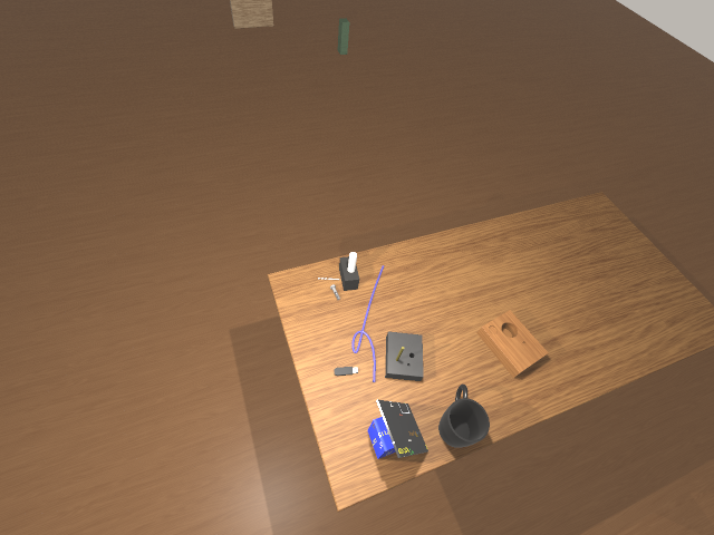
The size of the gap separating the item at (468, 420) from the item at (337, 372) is 19.4 centimeters.
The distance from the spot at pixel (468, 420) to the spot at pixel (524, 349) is 21.8 centimeters.
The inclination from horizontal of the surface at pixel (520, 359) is 0 degrees.
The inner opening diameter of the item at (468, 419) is 7.2 centimeters.
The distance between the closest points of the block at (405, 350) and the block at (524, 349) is 14.5 centimeters.
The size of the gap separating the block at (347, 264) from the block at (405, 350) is 14.2 centimeters.
